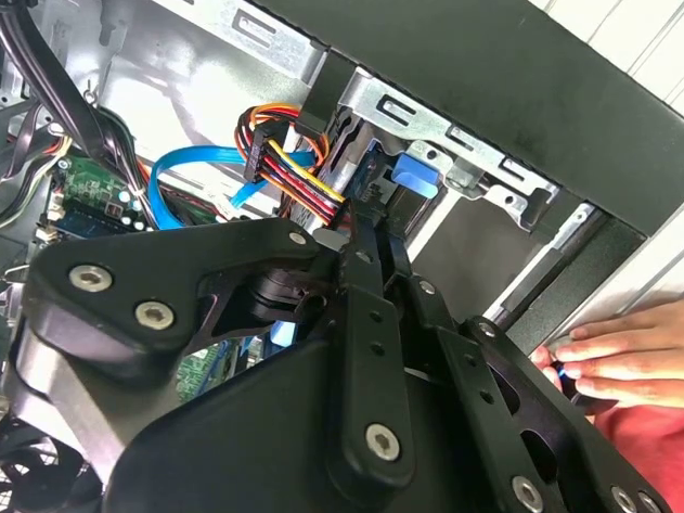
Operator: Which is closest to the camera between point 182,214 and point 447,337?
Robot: Point 447,337
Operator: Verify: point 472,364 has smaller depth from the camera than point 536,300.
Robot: Yes
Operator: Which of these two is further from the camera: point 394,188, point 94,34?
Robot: Point 94,34
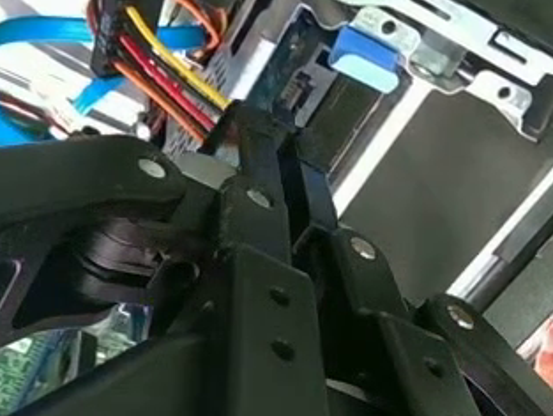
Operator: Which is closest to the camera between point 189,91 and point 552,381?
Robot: Point 189,91
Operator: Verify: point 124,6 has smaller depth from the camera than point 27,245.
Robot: No
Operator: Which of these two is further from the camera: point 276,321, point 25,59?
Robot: Point 25,59
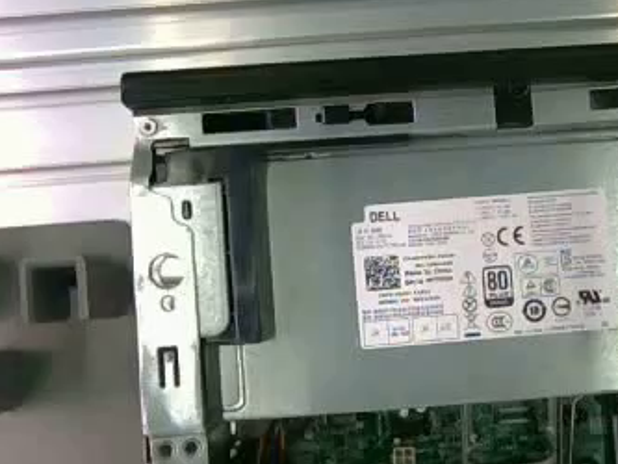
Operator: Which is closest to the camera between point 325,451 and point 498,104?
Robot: Point 498,104
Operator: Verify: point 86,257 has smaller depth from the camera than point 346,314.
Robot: No
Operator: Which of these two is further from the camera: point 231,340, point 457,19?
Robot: Point 457,19
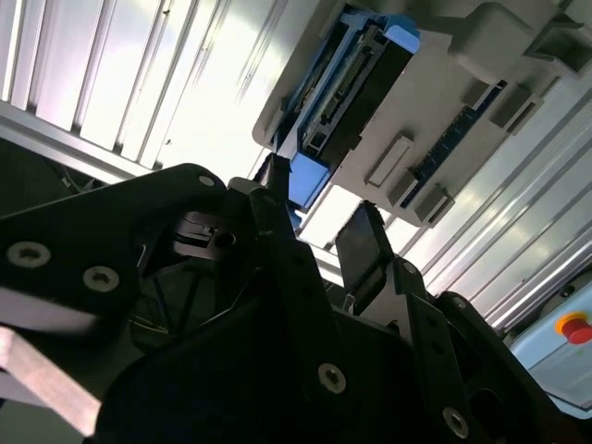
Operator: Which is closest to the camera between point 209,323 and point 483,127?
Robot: Point 209,323
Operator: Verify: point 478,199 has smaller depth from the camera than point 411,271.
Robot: No
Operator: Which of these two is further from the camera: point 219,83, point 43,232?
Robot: Point 219,83
